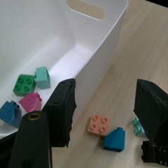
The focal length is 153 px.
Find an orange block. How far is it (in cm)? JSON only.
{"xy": [98, 125], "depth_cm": 25.5}
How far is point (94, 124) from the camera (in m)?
0.25
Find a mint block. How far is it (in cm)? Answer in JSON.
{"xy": [42, 78], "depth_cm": 28.0}
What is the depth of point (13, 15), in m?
0.26
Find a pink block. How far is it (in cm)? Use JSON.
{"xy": [31, 101], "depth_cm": 25.4}
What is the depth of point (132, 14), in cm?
46.0
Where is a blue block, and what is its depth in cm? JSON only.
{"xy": [8, 113], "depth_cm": 24.1}
